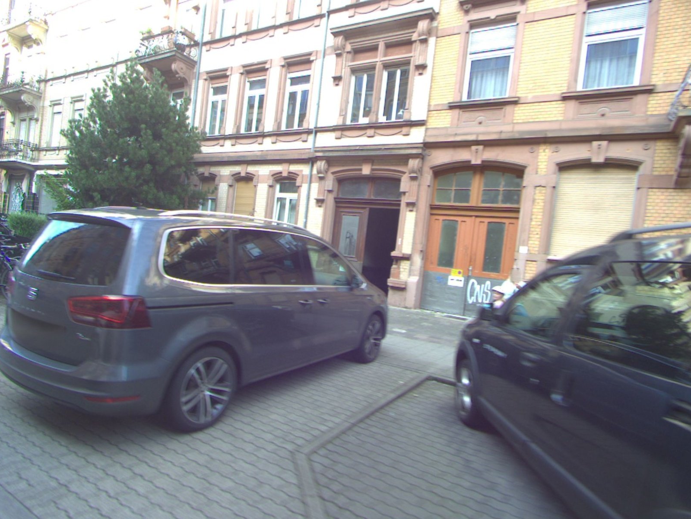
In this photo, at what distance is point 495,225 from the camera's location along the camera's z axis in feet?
36.9

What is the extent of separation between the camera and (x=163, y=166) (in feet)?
44.2

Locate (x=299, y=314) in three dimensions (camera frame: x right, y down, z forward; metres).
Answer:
(-0.46, 0.53, 4.24)

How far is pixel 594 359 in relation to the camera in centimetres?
222

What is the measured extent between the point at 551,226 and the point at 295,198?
7.97 m

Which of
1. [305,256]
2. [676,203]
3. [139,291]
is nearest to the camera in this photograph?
[139,291]

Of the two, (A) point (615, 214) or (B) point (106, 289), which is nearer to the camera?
(B) point (106, 289)

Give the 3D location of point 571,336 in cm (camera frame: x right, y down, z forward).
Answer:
(129, 43, 247)

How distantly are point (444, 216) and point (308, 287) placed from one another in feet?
27.1

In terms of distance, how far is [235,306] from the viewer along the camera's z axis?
357 centimetres

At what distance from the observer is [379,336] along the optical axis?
19.5 ft

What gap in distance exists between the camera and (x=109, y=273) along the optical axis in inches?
109

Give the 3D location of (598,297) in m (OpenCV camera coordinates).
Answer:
(1.47, 0.21, 2.50)

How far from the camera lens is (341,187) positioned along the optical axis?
14.0 metres

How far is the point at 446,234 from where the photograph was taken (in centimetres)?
1379

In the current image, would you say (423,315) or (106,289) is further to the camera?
(423,315)

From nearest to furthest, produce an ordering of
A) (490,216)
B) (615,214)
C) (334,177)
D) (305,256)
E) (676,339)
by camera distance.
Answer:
(676,339) → (305,256) → (615,214) → (490,216) → (334,177)

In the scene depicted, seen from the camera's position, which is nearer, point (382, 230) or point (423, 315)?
point (423, 315)

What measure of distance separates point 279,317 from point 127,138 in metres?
12.4

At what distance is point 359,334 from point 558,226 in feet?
23.7

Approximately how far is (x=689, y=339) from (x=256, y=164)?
14.6 meters

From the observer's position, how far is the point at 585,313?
248 centimetres

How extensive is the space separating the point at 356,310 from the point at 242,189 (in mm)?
11602
